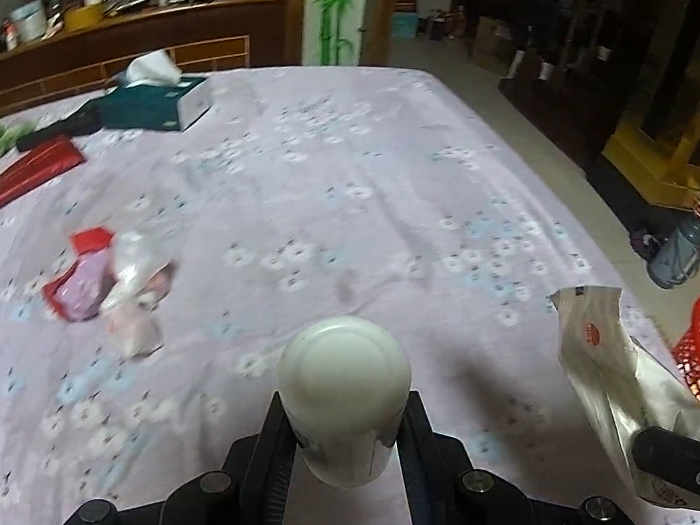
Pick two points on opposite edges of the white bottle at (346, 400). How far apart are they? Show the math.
Actual span ≈ 3.2 cm
Edges: (289, 422), (411, 377)
Span in the image = √((411 − 289)² + (422 − 377)²) = 130 px
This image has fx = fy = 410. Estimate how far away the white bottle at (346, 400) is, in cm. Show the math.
Distance = focal length × actual span ÷ span in the image = 410 × 3.2 ÷ 130 = 10.1 cm
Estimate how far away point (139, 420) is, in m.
0.23
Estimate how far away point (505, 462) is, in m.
0.23
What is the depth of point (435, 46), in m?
3.51
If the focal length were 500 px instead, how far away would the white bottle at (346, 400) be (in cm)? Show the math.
Distance = focal length × actual span ÷ span in the image = 500 × 3.2 ÷ 130 = 12.3 cm
